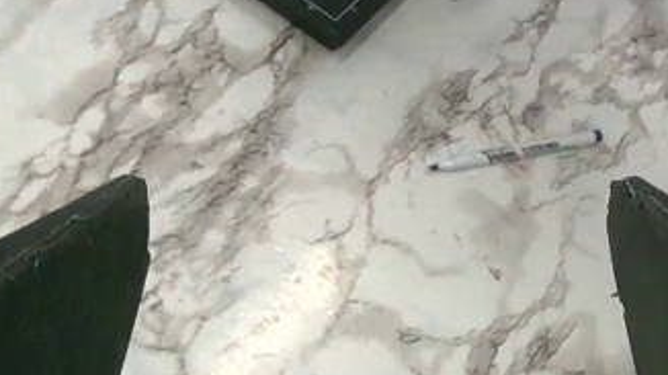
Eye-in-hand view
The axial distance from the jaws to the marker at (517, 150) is 23.3 centimetres.
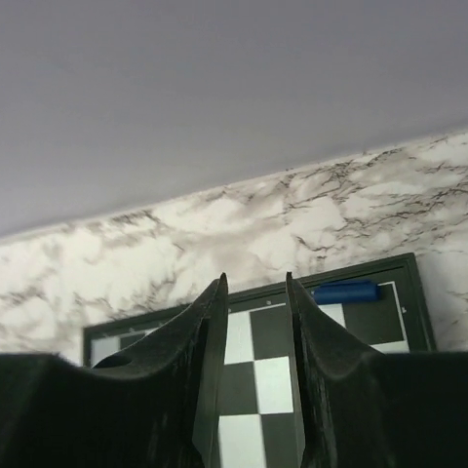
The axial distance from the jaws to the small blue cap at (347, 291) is 4.7 centimetres.
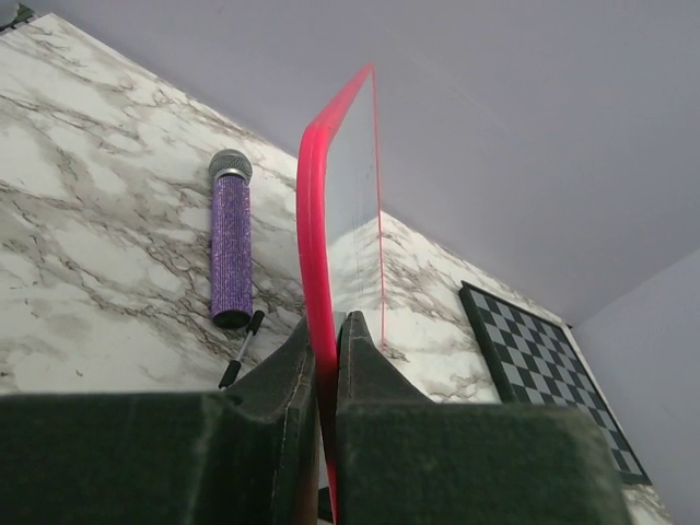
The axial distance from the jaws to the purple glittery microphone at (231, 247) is 20.4 centimetres.
